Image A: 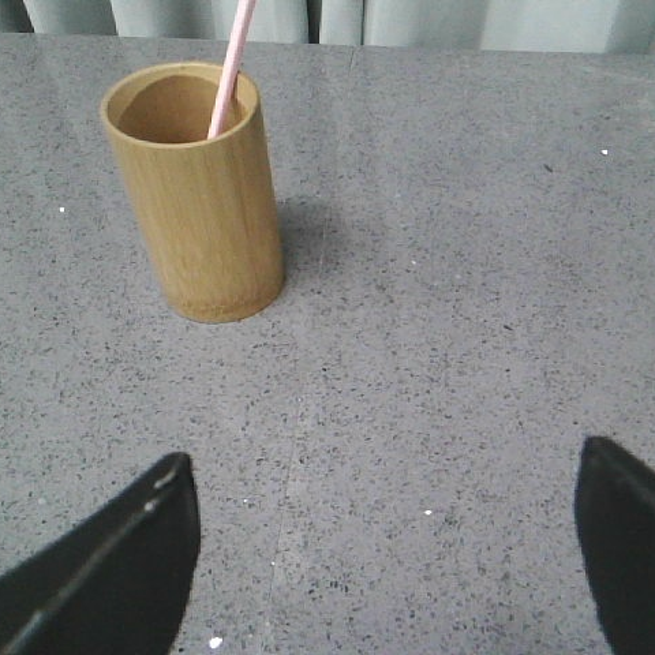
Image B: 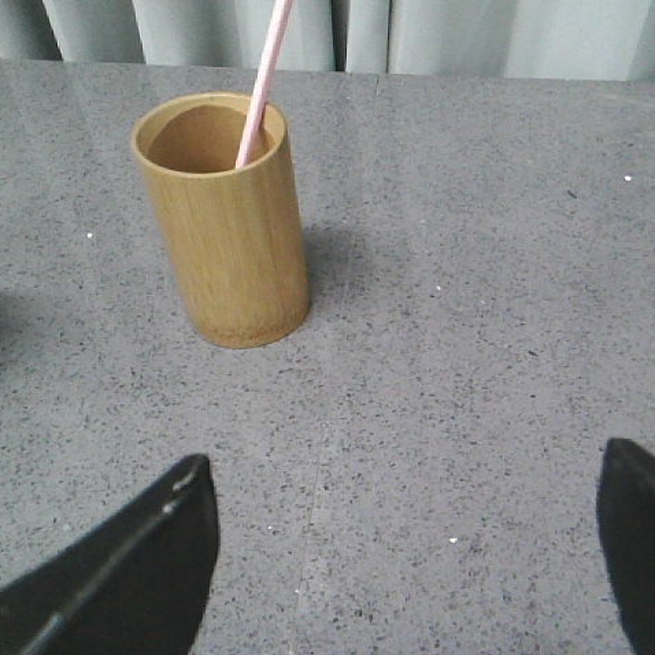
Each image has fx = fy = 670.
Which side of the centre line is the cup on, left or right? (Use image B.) left
